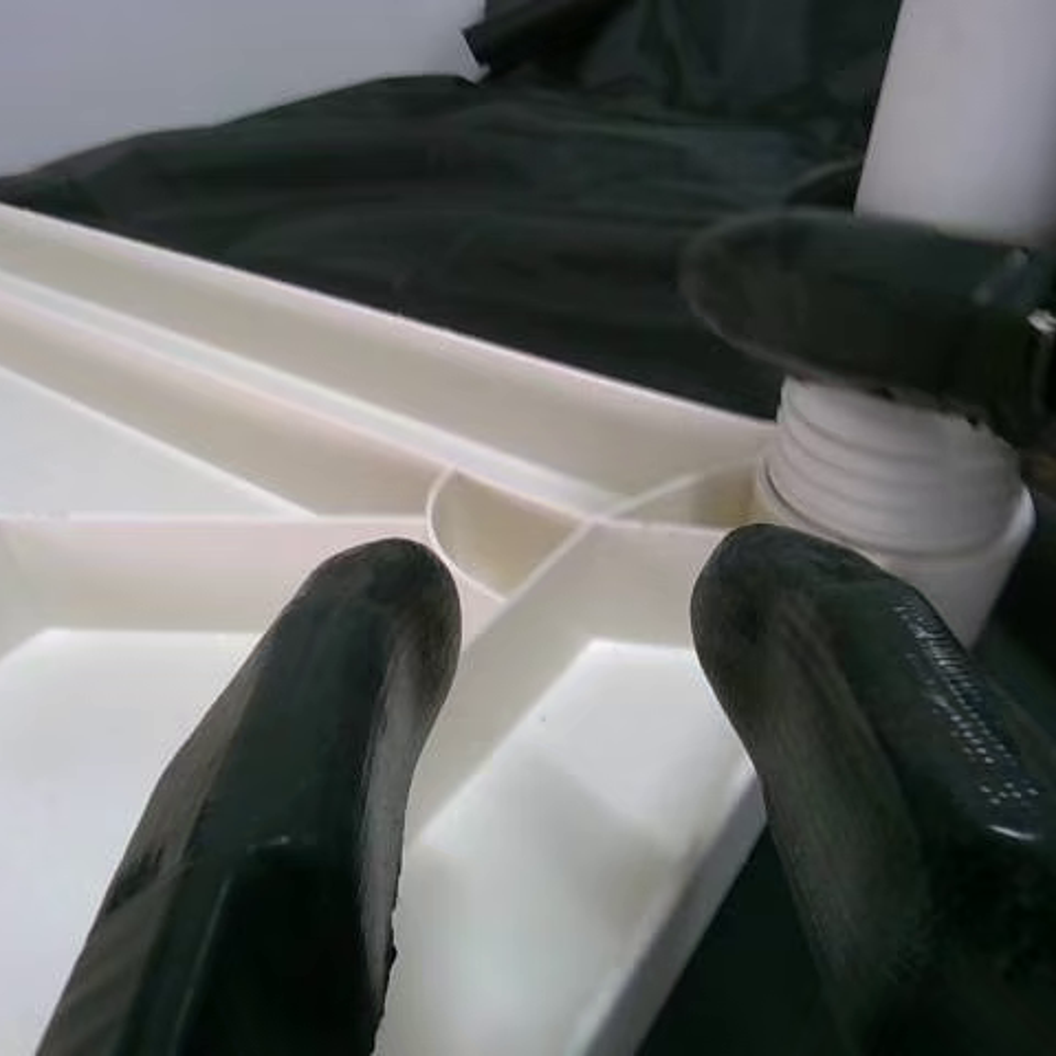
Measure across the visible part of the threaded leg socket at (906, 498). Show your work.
True size ≈ 4.9 cm
Edge pixels: (776, 429), (1017, 557)
Apparent size = √((1017 - 776)² + (557 - 429)²) = 273 px
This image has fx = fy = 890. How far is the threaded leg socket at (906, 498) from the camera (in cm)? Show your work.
Distance = focal length × true size / apparent size = 890 × 4.9 / 273 = 16.0 cm
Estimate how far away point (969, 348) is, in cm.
11.9
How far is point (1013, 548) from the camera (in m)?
0.162
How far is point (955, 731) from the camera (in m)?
0.061
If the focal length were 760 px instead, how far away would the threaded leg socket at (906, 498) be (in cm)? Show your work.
Distance = focal length × true size / apparent size = 760 × 4.9 / 273 = 13.6 cm
